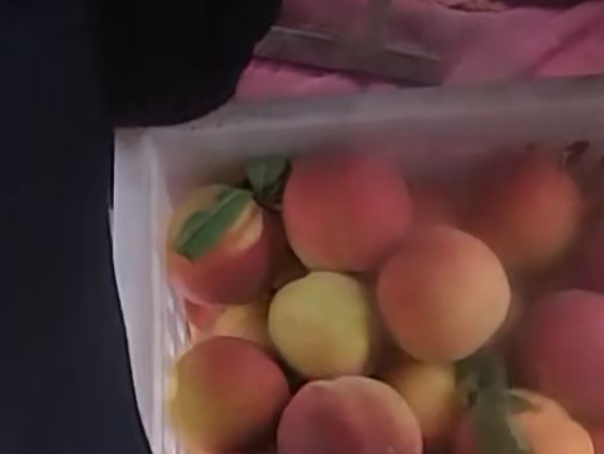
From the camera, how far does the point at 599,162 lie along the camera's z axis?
0.508 m

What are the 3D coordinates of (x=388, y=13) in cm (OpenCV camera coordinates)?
(8.0, -19.8, 78.5)

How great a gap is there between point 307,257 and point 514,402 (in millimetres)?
127

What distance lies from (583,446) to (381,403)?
104 mm

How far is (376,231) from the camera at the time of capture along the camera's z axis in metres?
0.417

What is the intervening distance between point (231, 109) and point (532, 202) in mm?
169

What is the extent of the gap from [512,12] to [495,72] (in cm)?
7.0

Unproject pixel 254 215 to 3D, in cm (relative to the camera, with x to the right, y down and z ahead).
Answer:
(-2.5, -0.6, 44.5)

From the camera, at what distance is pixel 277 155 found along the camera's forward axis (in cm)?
45.8

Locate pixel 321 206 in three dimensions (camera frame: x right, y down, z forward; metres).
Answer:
(0.010, -0.010, 0.423)

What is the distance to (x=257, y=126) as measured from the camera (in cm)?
44.1

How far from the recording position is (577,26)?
80.0cm

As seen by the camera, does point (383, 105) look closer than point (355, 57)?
Yes

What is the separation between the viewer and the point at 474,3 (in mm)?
823

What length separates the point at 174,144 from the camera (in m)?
0.431

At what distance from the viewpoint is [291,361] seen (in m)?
0.425

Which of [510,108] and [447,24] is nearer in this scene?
[510,108]

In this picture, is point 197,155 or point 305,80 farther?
point 305,80

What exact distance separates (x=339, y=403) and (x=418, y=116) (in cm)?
16.1

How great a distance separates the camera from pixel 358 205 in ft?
1.358

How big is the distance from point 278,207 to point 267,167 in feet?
0.075
